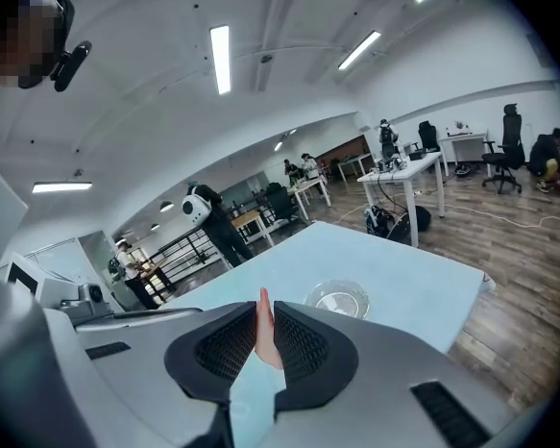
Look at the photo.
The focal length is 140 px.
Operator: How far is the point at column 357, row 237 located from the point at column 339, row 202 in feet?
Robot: Straight line: 10.0 ft.
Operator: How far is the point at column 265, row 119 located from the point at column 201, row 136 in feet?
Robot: Straight line: 4.9 ft.
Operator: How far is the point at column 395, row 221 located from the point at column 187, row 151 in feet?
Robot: Straight line: 12.3 ft.
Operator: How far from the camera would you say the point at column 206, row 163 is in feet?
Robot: It's roughly 9.2 ft from the lens.
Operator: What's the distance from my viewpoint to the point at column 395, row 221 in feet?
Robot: About 4.5 ft from the camera.
